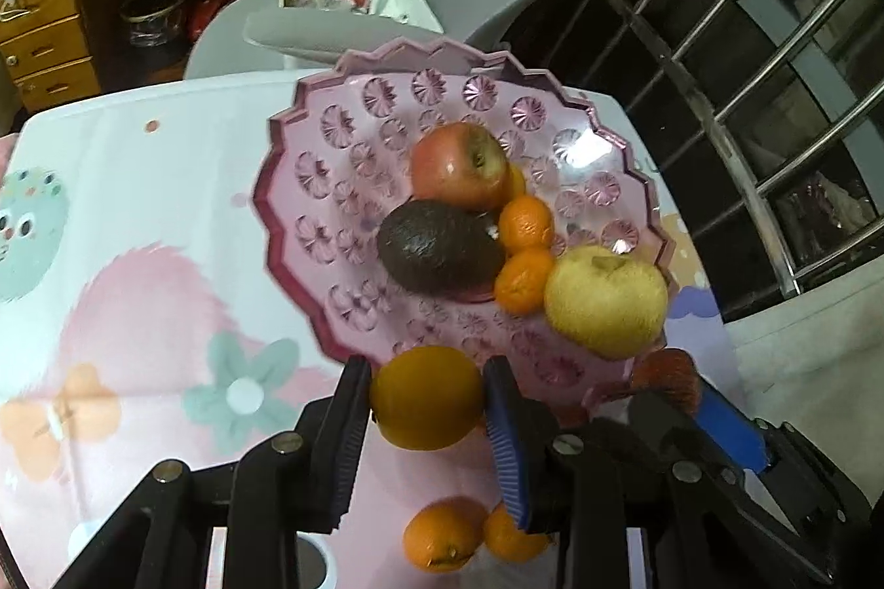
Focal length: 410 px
the avocado length estimate: 0.075 m
depth to the yellow pear seen at 607,299: 0.182 m
d(the pink plate seen at 333,172, the avocado seen at 440,249): 0.085 m
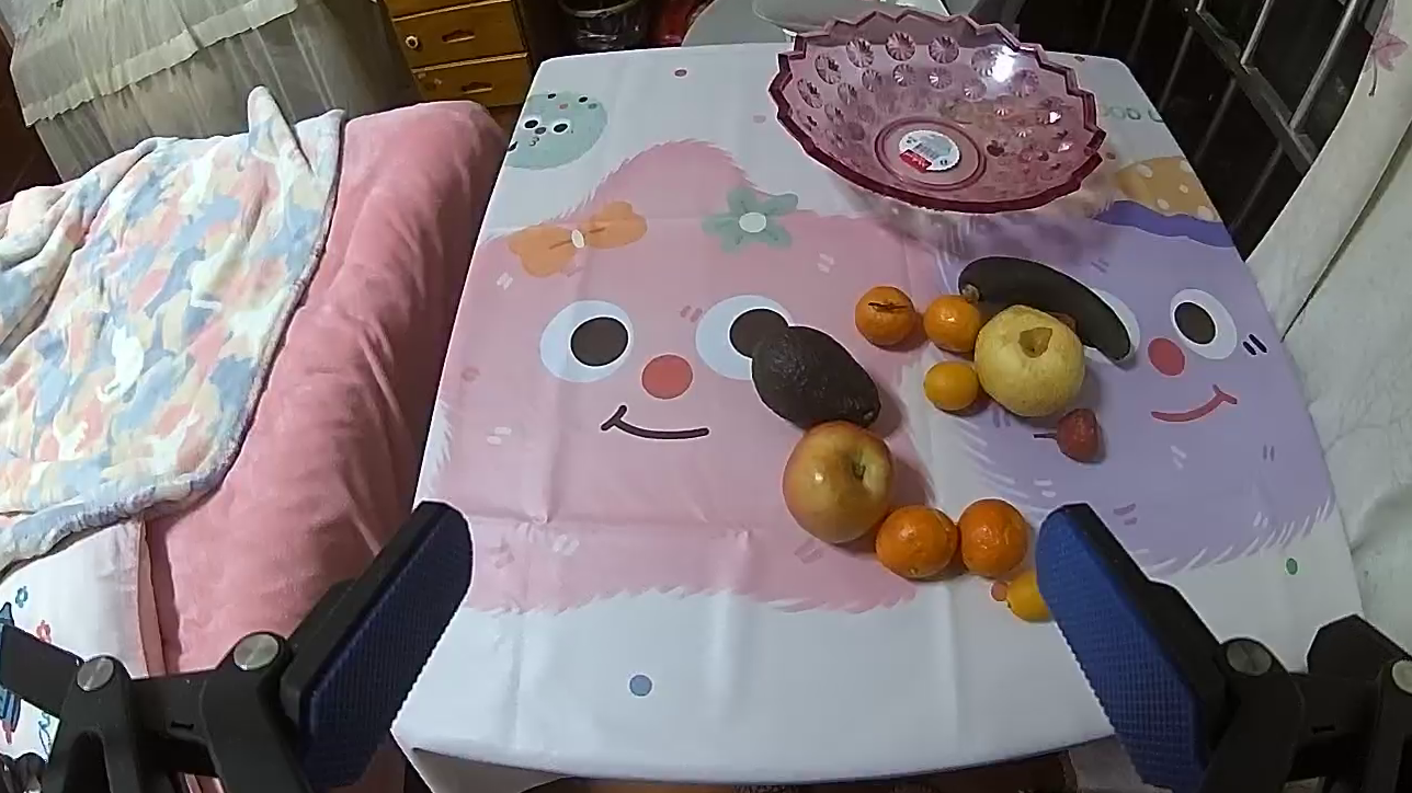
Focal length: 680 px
depth to the red apple: 0.346 m
d(the red apple seen at 838,473, the dark avocado seen at 807,379): 0.063 m
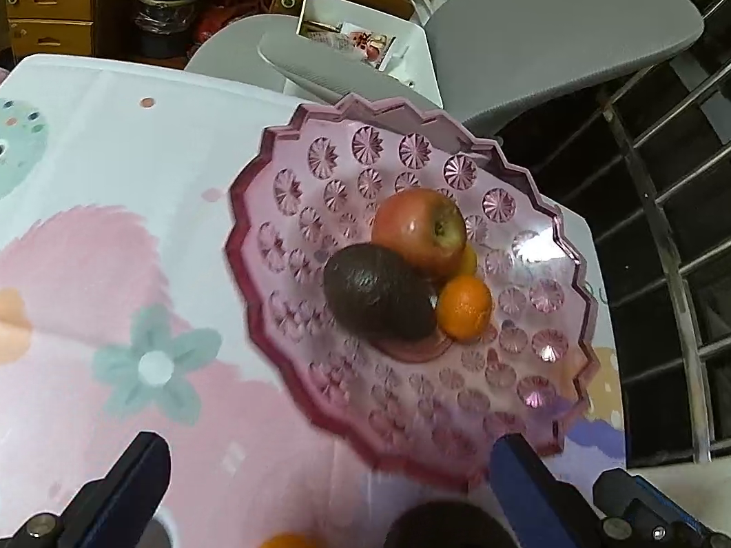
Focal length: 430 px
depth to the pink plastic fruit bowl: 0.271 m
d(the dark avocado seen at 375,295, the pink plastic fruit bowl seen at 306,198): 0.084 m
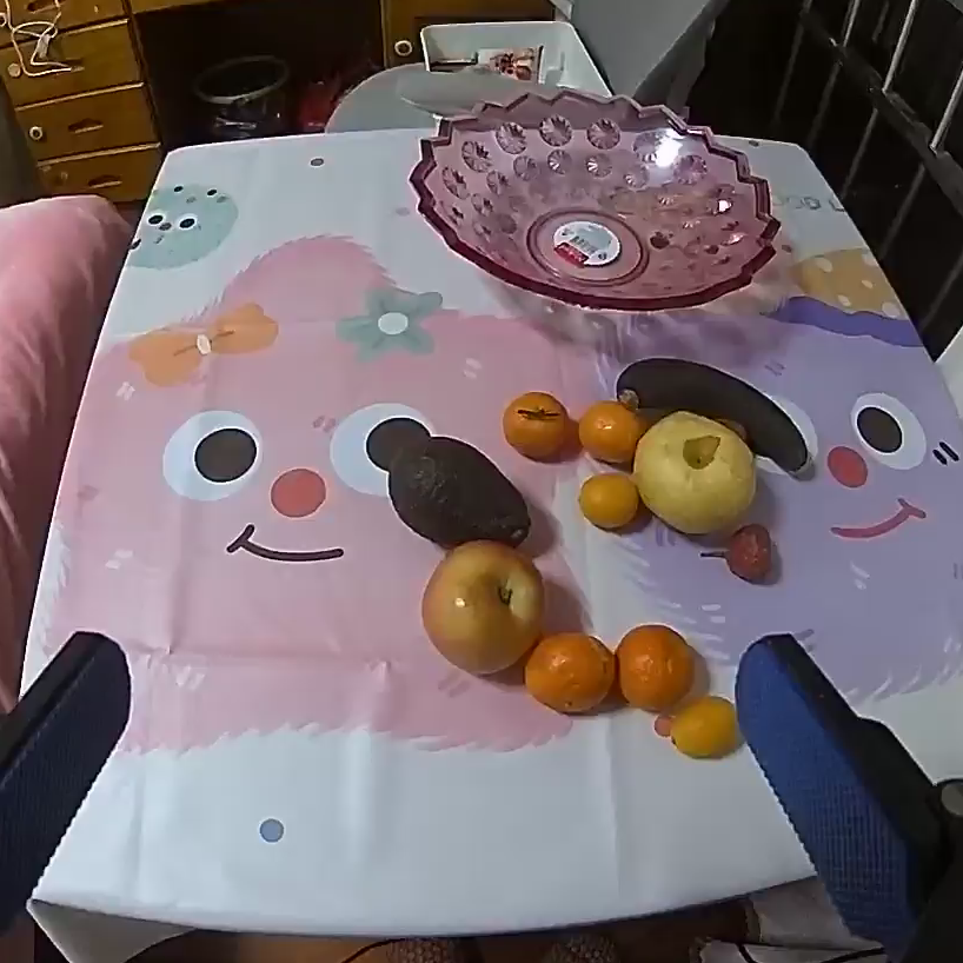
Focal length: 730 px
depth to the dark avocado seen at 451,495: 0.381 m
d(the yellow apple seen at 693,469, the dark avocado seen at 451,495): 0.136 m
